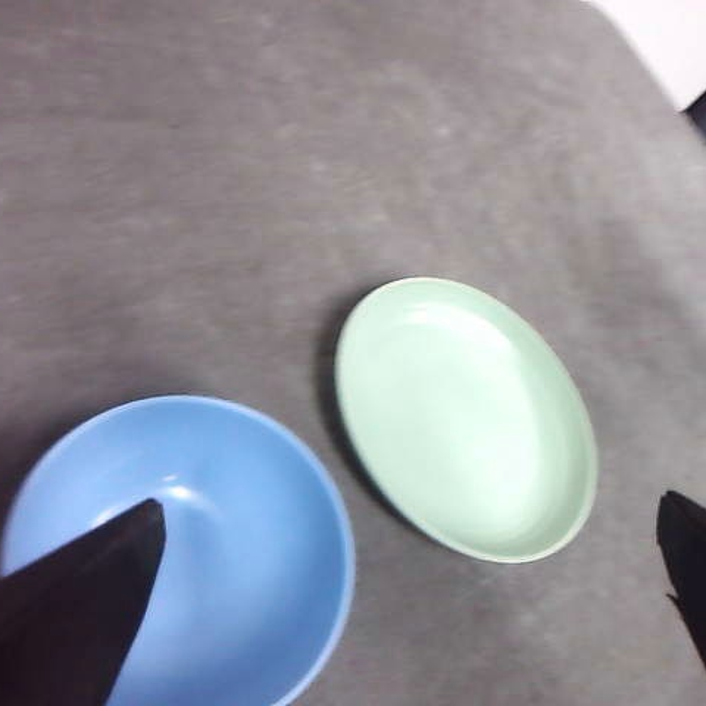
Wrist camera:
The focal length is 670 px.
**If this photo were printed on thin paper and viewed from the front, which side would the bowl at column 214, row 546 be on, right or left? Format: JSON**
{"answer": "left"}

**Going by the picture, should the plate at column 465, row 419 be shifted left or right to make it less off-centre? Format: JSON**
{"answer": "left"}

